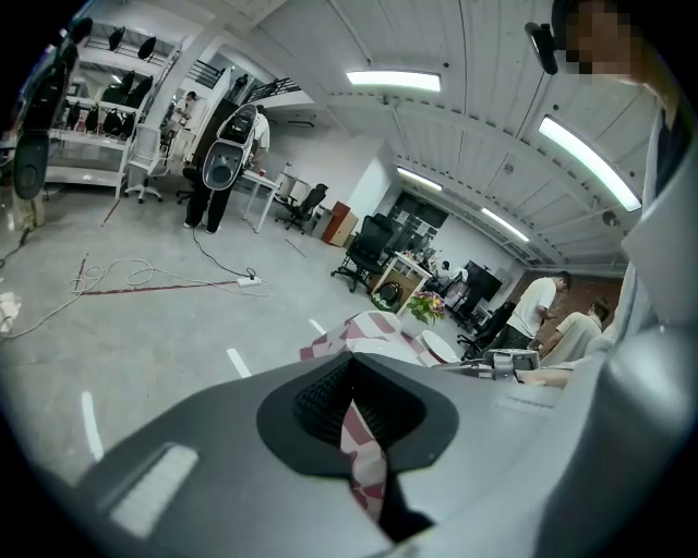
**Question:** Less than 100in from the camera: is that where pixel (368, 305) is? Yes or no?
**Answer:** yes

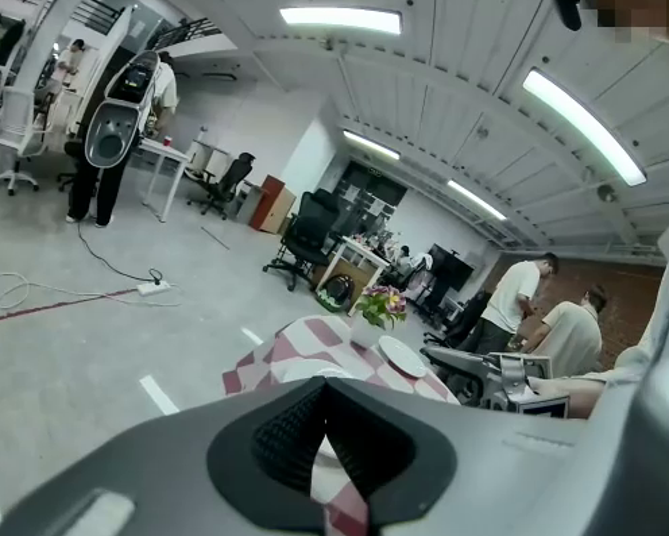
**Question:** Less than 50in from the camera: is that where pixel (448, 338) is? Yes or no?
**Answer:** no

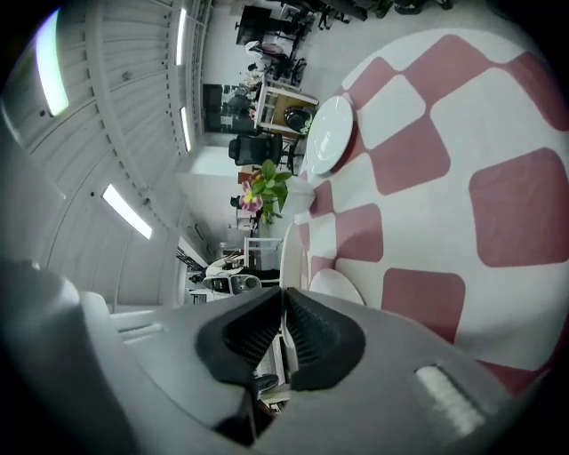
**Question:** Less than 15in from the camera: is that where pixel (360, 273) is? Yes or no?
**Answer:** yes

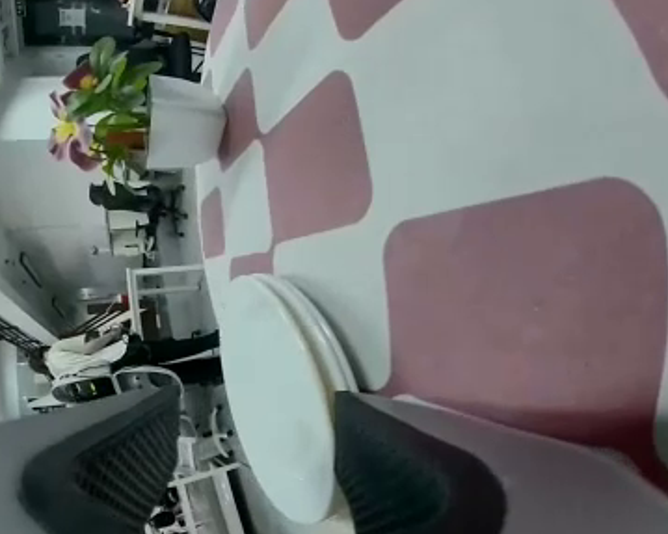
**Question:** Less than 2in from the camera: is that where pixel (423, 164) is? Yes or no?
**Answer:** no

